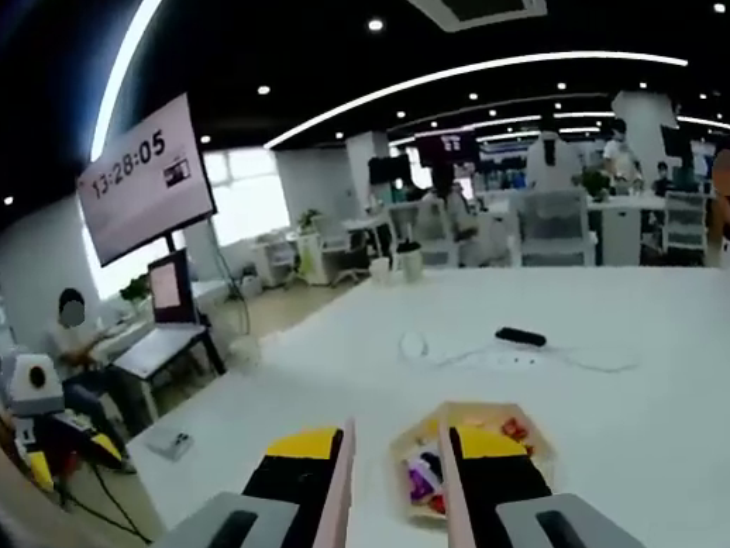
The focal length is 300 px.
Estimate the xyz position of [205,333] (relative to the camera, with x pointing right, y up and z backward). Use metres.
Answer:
(-0.484, -0.169, -0.793)

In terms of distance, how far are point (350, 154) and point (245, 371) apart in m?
6.498

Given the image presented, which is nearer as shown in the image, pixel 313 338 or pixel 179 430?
pixel 179 430

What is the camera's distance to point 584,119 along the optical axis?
4217 millimetres

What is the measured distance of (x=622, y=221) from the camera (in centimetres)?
186.9

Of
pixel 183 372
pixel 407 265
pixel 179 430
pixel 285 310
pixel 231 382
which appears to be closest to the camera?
pixel 179 430

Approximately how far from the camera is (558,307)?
2.104 feet

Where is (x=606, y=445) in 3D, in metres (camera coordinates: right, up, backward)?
(0.315, -0.228, -0.247)

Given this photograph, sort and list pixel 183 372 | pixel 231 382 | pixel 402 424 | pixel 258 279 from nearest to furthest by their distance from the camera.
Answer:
pixel 402 424 → pixel 231 382 → pixel 183 372 → pixel 258 279

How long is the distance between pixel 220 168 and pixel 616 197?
5.981 metres

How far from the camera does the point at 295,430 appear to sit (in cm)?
47.1

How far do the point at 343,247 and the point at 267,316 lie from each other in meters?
1.331

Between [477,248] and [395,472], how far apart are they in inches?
82.45

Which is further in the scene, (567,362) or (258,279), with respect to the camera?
(258,279)

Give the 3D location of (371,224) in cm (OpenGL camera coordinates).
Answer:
(7.9, 65.6, -393.8)

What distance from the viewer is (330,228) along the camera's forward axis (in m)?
4.129

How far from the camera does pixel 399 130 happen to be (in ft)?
19.987

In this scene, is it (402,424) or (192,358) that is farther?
(192,358)

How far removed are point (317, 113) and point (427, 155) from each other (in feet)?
9.151

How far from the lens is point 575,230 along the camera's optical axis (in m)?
1.326

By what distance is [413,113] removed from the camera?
5.510 m

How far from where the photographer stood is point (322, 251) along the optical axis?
403.5 centimetres

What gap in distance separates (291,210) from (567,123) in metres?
5.932
